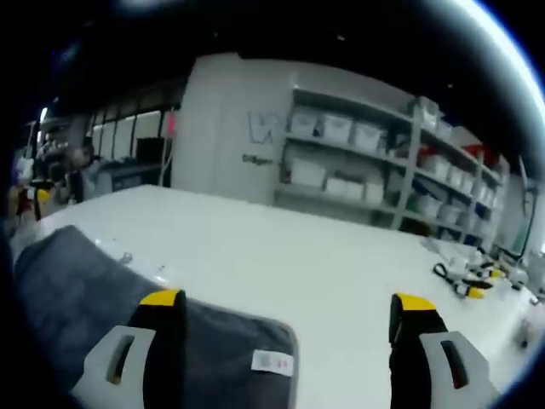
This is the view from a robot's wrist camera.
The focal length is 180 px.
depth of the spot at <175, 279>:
275 millimetres
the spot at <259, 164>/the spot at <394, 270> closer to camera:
the spot at <394, 270>
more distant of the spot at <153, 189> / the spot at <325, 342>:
the spot at <153, 189>
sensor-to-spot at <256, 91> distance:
2145 millimetres
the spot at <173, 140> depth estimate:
2159 millimetres
